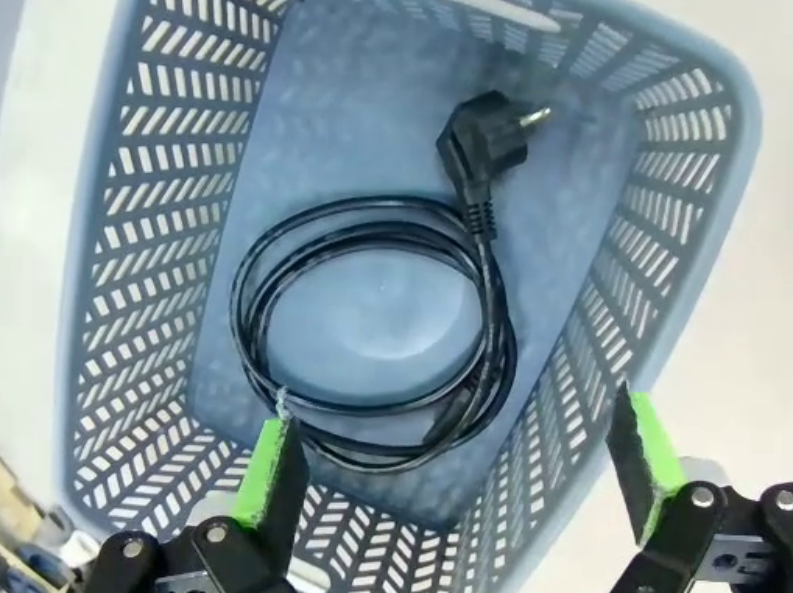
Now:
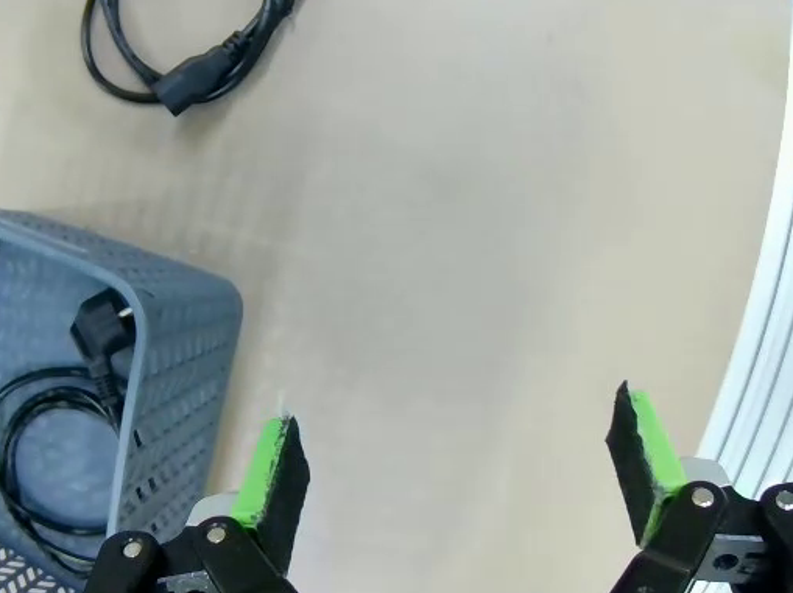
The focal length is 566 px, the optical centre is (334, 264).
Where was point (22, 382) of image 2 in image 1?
[306, 218]
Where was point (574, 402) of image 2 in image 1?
out of view
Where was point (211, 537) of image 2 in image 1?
on the gripper
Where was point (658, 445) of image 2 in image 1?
on the gripper
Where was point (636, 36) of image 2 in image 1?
out of view
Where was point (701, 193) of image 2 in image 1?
out of view
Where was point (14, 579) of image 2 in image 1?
hidden
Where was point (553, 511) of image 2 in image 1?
out of view
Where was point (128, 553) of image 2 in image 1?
on the gripper
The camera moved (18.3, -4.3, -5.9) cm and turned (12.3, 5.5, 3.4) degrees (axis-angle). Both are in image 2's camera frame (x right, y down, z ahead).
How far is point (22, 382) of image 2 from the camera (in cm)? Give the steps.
Same point in image 1: (306, 218)
Lens distortion: too large to triangulate
Depth ≈ 36.0 cm
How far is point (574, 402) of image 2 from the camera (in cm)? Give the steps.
Same point in image 1: out of view, so can't triangulate
Depth ≈ 29.1 cm
